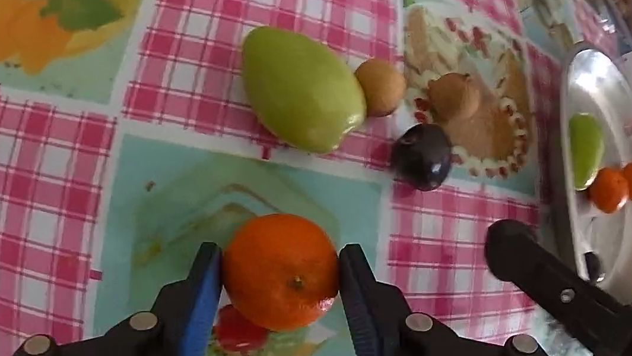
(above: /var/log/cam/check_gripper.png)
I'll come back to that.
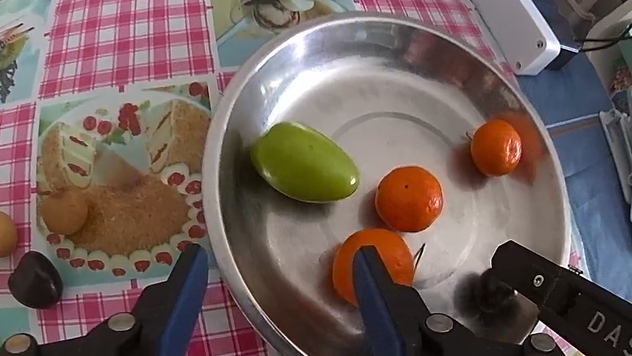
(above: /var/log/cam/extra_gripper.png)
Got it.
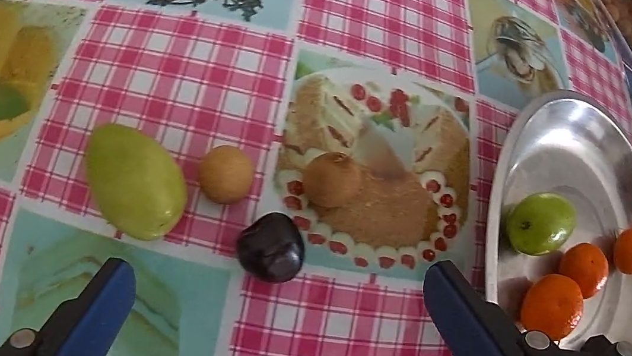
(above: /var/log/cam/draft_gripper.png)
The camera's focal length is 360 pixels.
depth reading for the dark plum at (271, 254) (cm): 14.2
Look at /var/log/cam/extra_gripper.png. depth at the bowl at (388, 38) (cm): 22.9
